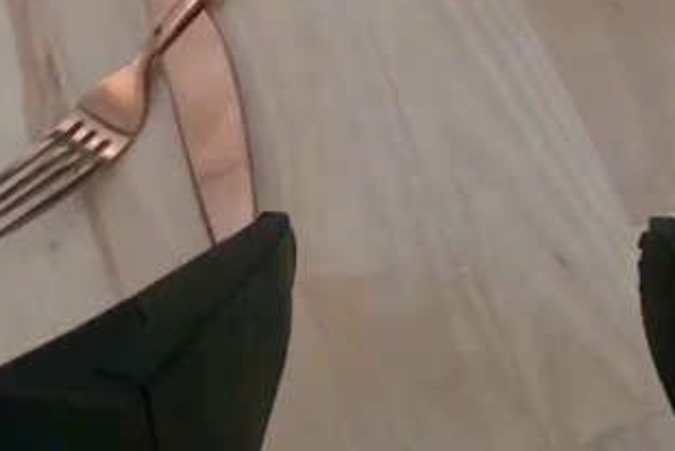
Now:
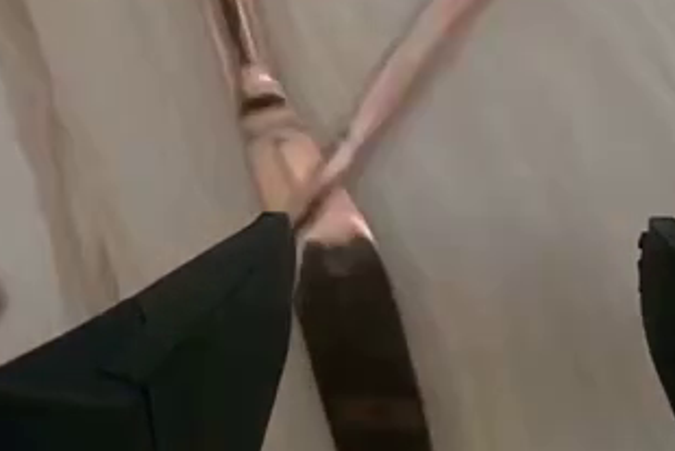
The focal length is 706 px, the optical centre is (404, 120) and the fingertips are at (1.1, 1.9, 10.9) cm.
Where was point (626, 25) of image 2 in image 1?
out of view
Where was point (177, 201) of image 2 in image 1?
[100, 27]
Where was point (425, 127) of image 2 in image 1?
out of view
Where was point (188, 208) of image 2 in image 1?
[107, 30]
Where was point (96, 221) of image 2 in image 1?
[46, 39]
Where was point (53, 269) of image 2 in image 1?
[18, 67]
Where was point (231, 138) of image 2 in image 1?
out of view
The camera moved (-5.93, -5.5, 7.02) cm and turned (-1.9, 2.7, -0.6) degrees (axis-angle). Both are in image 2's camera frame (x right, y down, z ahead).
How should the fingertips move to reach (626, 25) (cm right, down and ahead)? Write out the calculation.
Same point in image 1: out of view, so can't triangulate
Depth by eye ≈ 15.4 cm
Right of the camera = (x - centre x) × depth / focal length = (626 - 404) × 15.4 / 706 = 4.8 cm
Down from the camera = (y - centre y) × depth / focal length = (25 - 120) × 15.4 / 706 = -2.1 cm
From the fingertips = (right, down, depth) - fingertips = (4.8, -2.1, 15.4) - (1.1, 1.9, 10.9) = (3.7, -4.0, 4.5) cm
Between the fingers? no
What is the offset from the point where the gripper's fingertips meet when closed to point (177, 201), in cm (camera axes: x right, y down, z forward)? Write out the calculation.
Same point in image 1: (100, 27)
Lens distortion: small
With the camera's turn undone = (100, 27) rotated by (1.9, -2.7, 0.6) degrees = (59, -3)
Shift in y = -3 - 201 = -204 px
Pixels from centre = -3 - 120 = -123 px
Depth = (focal length × move down - pixels from centre × move ahead) / shift = (706 × (-5.5) - (-123) × 7.02) / (-204) = (-3883 - (-863.46)) / (-204) = -3019.54 / (-204) = 14.8 cm
Right of the camera = (x - centre x) × depth / focal length = (177 - 404) × 14.8 / 706 = -4.8 cm
Down from the camera = (y - centre y) × depth / focal length = (201 - 120) × 14.8 / 706 = 1.7 cm
From the fingertips = (right, down, depth) - fingertips = (-4.8, 1.7, 14.8) - (1.1, 1.9, 10.9) = (-5.9, -0.2, 3.9) cm
Between the fingers? no
